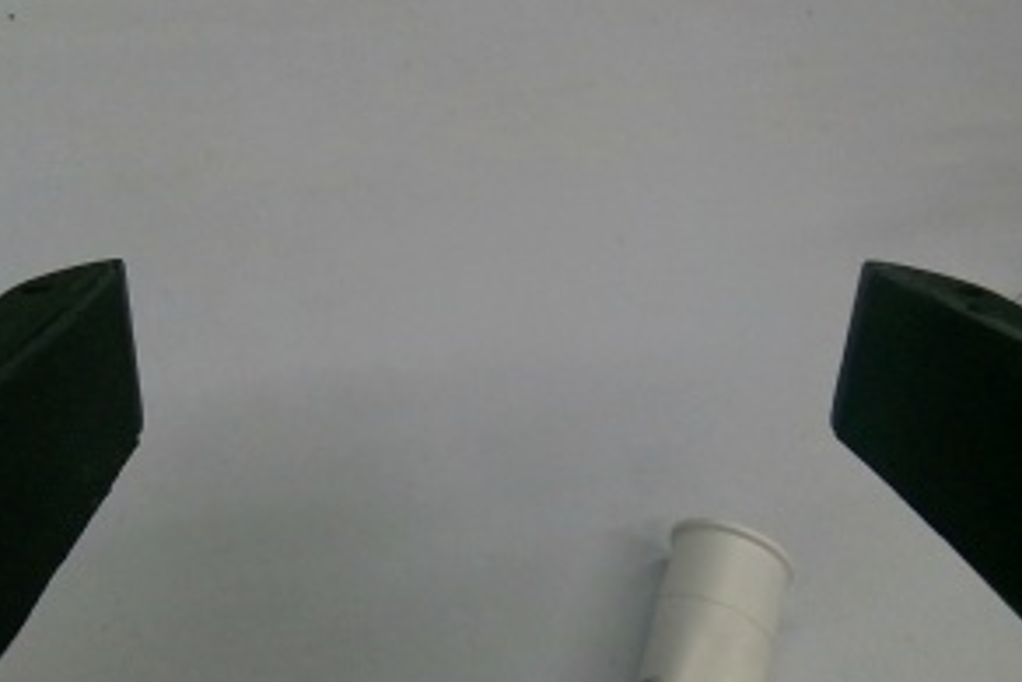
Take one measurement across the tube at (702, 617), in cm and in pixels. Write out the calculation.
True size ~ 2.4 cm
Opposite edges: (655, 607), (775, 634)
Apparent size = sqrt((775 - 655)**2 + (634 - 607)**2) = 123 px
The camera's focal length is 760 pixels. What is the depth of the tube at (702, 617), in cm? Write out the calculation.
Distance from the camera = focal length * true size / apparent size = 760 * 2.4 / 123 = 14.8 cm
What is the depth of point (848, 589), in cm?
18.7
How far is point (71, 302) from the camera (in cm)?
8.0
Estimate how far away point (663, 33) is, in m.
0.330
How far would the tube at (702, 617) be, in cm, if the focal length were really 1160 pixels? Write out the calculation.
Distance from the camera = focal length * true size / apparent size = 1160 * 2.4 / 123 = 22.6 cm
